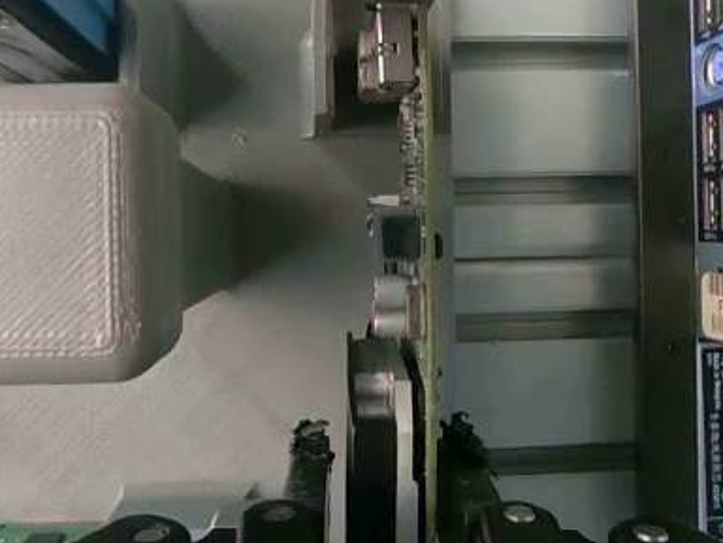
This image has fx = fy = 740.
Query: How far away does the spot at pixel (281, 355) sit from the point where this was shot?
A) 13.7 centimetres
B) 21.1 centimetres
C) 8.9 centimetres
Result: B
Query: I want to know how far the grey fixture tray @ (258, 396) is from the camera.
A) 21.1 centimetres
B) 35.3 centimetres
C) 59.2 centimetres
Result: A
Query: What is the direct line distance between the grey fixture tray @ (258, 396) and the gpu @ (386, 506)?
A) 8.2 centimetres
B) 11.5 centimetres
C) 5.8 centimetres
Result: A
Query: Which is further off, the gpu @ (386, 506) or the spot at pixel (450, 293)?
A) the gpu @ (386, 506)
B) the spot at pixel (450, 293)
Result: B
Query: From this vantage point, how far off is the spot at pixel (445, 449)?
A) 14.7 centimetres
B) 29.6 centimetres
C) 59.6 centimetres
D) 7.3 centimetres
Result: A
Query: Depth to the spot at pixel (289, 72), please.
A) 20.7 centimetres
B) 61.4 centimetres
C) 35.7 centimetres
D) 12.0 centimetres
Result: A
